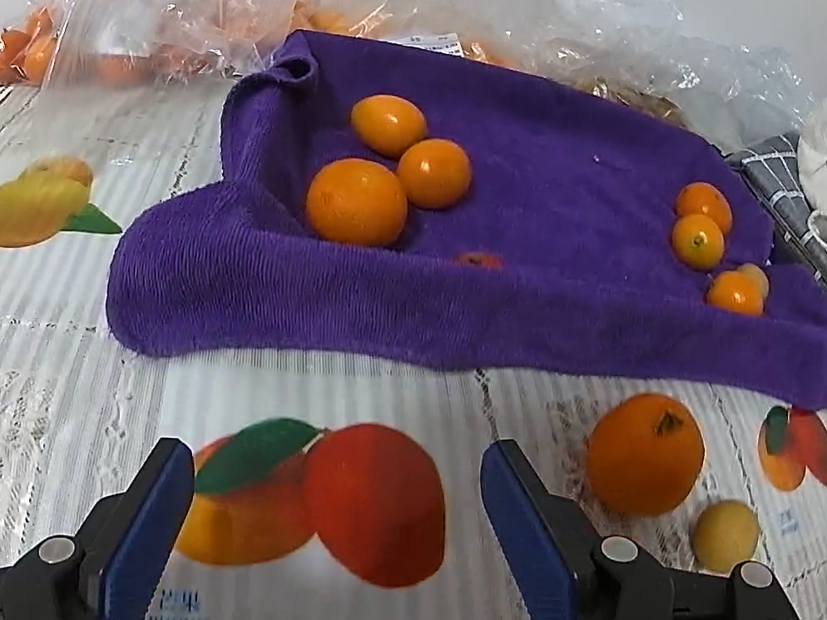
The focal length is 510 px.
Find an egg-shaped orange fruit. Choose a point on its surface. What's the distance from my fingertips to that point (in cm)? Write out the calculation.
Where the fingertips would meet: at (338, 447), depth ~ 13.1 cm
Egg-shaped orange fruit: at (353, 200), depth ~ 18.7 cm
Forward = object depth - fingertip depth = 18.7 - 13.1 = 5.6 cm
Right of the fingertips ~ 0.5 cm
Down from the fingertips ~ -7.7 cm
Straight-line distance = sqrt(forward**2 + right**2 + down**2) = sqrt(5.6**2 + 0.5**2 + (-7.7)**2) = 9.5 cm
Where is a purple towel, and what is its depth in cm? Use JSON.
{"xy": [575, 178], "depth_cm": 27.9}
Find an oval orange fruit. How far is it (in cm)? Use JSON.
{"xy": [644, 452], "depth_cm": 13.1}
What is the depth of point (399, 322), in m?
0.167
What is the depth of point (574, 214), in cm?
25.1
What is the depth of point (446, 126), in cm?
29.0
